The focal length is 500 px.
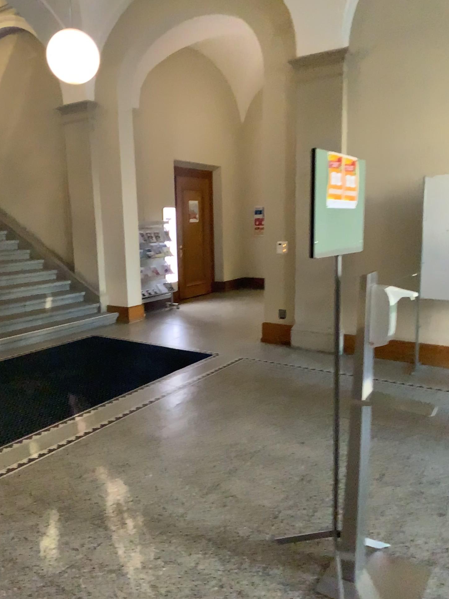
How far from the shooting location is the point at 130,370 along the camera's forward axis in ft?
16.4

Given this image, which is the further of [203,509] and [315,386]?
[315,386]

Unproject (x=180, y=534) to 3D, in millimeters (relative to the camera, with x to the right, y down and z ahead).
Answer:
(-223, 1173, 2493)

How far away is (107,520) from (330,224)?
6.23 ft

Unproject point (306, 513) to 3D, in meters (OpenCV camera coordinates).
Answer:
(0.44, 1.14, 2.66)

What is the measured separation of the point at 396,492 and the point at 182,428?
1.58 meters

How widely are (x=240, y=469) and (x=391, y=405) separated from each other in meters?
1.44

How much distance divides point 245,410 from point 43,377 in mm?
2071

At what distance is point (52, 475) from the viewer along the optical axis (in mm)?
3082

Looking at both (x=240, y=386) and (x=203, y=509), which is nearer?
(x=203, y=509)

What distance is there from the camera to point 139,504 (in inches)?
109

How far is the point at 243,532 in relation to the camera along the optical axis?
251 cm

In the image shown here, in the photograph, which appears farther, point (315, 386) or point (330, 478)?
point (315, 386)

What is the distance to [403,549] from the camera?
237cm

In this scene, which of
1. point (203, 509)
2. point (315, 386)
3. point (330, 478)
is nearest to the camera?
point (203, 509)

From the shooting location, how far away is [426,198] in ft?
15.7

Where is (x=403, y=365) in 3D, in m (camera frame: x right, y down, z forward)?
(1.76, 0.65, 4.91)

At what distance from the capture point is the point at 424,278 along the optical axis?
486cm

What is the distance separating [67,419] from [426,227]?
369cm

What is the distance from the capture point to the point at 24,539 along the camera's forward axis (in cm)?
248

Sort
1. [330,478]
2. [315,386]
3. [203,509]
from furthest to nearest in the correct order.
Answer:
[315,386] → [330,478] → [203,509]

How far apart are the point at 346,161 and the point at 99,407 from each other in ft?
9.85

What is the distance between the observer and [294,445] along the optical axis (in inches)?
135
